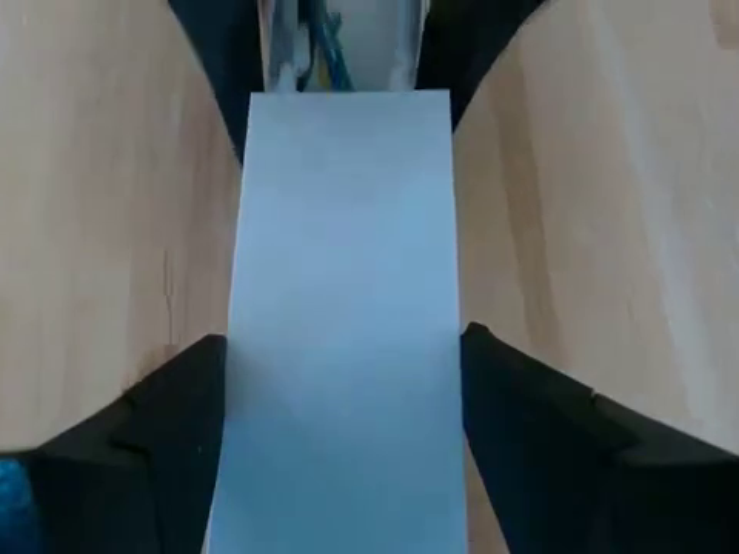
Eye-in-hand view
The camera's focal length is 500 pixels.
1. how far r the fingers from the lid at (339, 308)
about 15 mm
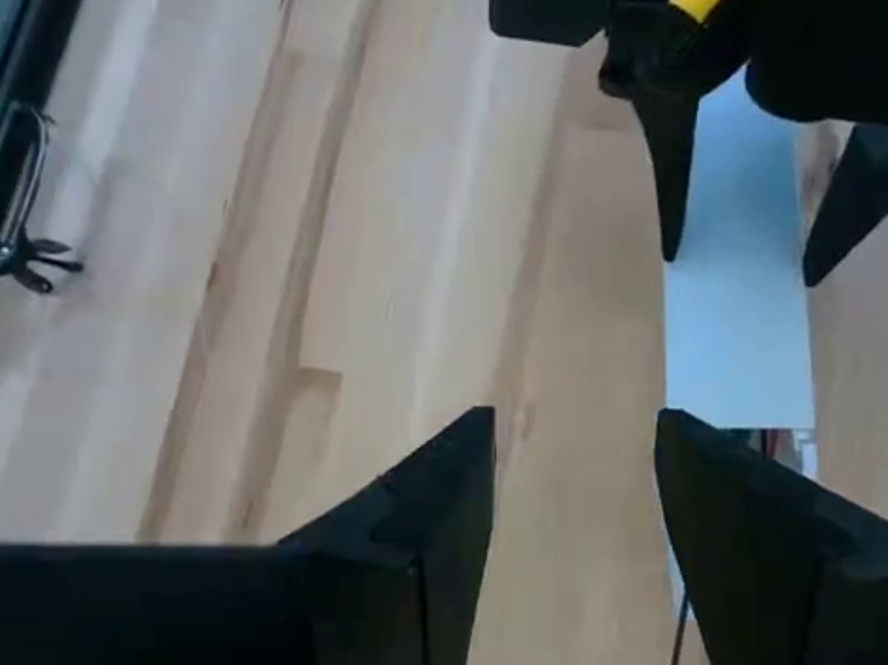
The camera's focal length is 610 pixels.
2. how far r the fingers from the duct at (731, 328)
about 147 mm
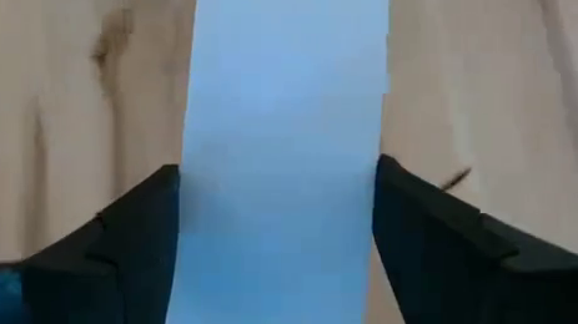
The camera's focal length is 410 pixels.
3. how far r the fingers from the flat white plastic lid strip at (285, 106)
about 26 mm
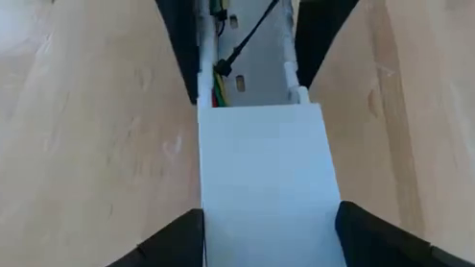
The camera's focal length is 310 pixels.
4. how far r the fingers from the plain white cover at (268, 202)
about 11 mm
